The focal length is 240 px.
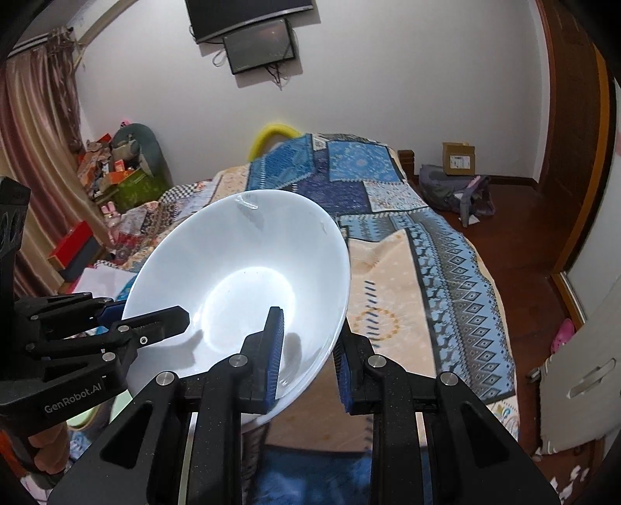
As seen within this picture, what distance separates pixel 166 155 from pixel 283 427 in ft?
6.35

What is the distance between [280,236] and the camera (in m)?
0.15

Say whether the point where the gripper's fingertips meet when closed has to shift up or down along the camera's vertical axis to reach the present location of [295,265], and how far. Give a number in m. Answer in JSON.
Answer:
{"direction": "up", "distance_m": 0.032}

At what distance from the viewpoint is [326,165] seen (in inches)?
25.21

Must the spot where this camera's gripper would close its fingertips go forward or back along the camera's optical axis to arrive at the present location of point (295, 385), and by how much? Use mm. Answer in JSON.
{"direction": "back", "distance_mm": 58}

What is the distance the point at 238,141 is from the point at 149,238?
920 millimetres

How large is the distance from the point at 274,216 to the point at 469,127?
1.76 meters

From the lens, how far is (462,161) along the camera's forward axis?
1.07 meters

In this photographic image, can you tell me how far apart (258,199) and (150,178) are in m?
1.80

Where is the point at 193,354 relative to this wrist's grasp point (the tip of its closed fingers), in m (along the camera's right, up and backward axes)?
(-0.075, -0.028, -0.010)

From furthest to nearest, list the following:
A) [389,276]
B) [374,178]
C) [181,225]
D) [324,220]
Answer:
1. [374,178]
2. [389,276]
3. [181,225]
4. [324,220]

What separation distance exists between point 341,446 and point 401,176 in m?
0.63

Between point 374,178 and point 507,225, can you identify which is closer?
point 374,178

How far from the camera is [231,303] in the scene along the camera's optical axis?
158mm

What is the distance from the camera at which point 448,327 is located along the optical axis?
21.7cm

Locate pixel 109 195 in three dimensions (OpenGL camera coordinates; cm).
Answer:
(-134.7, 43.4, -122.0)

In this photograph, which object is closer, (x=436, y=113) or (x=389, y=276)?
(x=389, y=276)

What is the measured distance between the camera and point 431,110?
1.16 meters

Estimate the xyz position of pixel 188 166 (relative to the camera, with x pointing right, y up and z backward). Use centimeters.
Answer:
(-87.7, 69.7, -158.3)

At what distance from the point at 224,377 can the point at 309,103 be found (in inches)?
60.55

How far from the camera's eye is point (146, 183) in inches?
55.93

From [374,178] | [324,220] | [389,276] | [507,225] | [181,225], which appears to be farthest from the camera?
[507,225]

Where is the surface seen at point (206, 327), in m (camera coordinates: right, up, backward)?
(-0.068, -0.048, -0.153)

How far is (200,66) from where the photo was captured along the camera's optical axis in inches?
41.98

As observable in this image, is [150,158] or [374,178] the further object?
[150,158]

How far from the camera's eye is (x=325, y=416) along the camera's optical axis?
19.4 centimetres

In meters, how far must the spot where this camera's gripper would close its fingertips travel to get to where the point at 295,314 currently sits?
0.01
